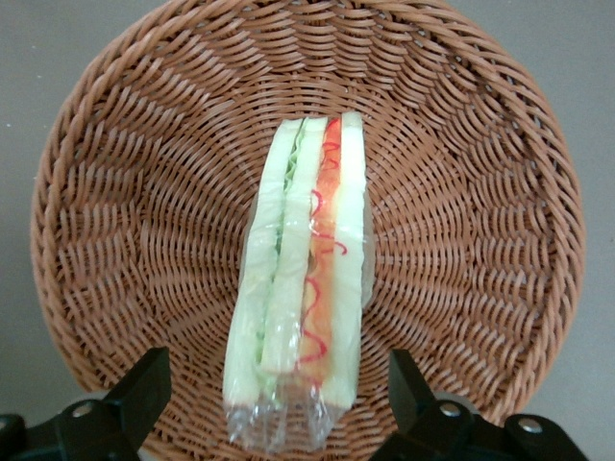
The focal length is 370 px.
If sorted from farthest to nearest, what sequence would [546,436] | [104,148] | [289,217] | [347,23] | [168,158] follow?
[168,158]
[104,148]
[347,23]
[289,217]
[546,436]

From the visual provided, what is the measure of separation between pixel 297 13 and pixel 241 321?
0.15 metres

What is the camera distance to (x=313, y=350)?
13.4 cm

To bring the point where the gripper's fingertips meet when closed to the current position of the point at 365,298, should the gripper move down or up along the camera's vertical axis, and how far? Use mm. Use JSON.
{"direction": "up", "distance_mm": 26}

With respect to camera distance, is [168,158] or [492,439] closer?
[492,439]

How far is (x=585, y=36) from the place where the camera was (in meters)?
0.22

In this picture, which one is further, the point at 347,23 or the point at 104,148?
the point at 104,148

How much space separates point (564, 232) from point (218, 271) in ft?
0.65

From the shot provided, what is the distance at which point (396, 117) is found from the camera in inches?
8.80

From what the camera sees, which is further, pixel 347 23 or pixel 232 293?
pixel 232 293

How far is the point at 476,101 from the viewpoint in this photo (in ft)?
0.62

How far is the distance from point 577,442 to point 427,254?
190 mm

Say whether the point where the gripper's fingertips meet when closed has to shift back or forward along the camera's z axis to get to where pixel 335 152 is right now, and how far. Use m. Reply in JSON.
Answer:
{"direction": "forward", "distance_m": 0.023}

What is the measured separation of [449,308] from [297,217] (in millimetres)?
136

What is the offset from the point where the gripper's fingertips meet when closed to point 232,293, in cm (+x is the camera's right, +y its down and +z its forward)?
(-4.0, -1.4, 8.5)

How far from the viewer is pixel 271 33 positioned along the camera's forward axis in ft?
0.64

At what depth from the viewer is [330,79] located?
0.22 metres

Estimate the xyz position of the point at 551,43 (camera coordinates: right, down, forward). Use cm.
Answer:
(14.6, -11.7, 22.5)

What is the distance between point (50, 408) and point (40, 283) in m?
0.14

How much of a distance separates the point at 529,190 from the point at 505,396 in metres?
0.11

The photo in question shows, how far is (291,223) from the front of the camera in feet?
0.54

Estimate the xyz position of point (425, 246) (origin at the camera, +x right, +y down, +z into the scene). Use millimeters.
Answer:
(73, 7, 235)

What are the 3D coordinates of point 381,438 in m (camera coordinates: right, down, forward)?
(0.045, 0.128, 0.233)

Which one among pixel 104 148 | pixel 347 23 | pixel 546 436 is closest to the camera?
pixel 546 436

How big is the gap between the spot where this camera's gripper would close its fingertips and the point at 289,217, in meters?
0.06

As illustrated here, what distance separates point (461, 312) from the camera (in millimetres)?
243

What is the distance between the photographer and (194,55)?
0.645ft
